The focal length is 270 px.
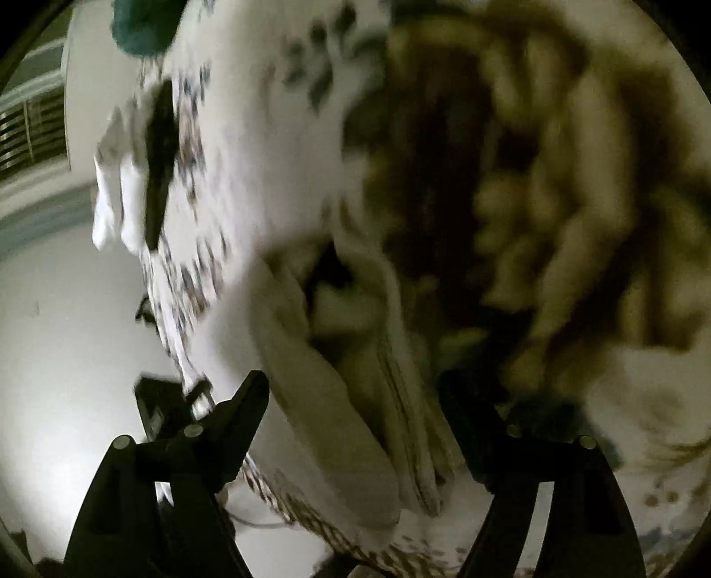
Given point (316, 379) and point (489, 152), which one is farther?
point (316, 379)

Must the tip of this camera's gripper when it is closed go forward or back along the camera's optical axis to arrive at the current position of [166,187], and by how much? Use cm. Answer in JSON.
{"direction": "forward", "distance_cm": 22.0}

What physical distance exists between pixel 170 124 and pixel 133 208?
154 millimetres

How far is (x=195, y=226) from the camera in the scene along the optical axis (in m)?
0.29

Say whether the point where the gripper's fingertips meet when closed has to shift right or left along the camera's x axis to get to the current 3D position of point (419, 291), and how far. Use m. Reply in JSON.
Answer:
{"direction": "right", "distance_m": 0.028}

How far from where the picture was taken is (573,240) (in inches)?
2.60

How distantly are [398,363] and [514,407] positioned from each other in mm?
57

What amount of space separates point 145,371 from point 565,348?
231.0cm

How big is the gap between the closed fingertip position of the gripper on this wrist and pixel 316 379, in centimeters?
2.1

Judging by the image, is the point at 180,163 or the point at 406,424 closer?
the point at 406,424

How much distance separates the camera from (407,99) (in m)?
0.09

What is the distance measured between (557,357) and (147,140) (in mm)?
500

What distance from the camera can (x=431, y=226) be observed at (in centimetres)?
10.2

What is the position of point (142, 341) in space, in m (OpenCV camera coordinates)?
(-1.632, 0.333, 1.673)

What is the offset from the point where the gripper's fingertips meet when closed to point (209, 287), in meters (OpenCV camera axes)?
(-0.172, -0.050, 0.171)

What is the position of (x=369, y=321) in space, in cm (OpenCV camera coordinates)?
(0.9, 1.0, 12.3)

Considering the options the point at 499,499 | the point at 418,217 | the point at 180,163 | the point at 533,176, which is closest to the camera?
the point at 499,499

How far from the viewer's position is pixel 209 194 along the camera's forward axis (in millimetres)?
236

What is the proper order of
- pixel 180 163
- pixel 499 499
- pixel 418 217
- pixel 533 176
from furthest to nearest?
pixel 180 163 > pixel 418 217 > pixel 533 176 > pixel 499 499

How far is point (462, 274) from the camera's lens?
3.90 inches

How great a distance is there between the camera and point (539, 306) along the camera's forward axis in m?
0.08

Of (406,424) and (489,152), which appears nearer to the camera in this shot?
(489,152)

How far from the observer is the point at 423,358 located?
11.6 centimetres

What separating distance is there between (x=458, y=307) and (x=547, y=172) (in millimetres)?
63

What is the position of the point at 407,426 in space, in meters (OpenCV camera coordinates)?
(0.028, 0.061, 0.119)

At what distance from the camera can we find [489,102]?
70mm

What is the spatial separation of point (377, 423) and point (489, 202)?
11.5 centimetres
